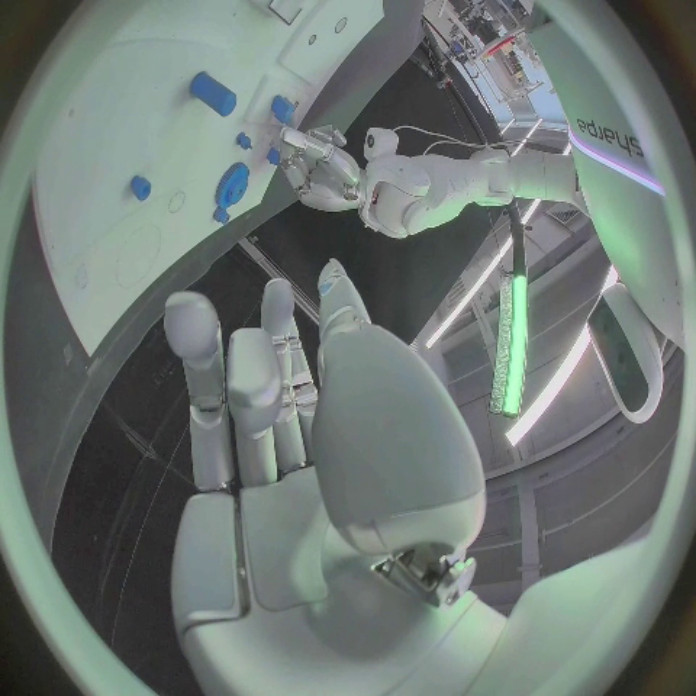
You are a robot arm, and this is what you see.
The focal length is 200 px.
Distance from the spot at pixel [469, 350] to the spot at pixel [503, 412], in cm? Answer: 266.3 centimetres or so.
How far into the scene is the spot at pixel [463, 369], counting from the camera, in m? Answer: Around 2.740 metres.
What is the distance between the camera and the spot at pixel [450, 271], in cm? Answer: About 128.4 centimetres from the camera.
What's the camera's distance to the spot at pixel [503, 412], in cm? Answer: Depth: 47.7 centimetres.
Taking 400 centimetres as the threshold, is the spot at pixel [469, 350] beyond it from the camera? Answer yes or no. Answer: No
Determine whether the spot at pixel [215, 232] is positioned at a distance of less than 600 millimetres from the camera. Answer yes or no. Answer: Yes
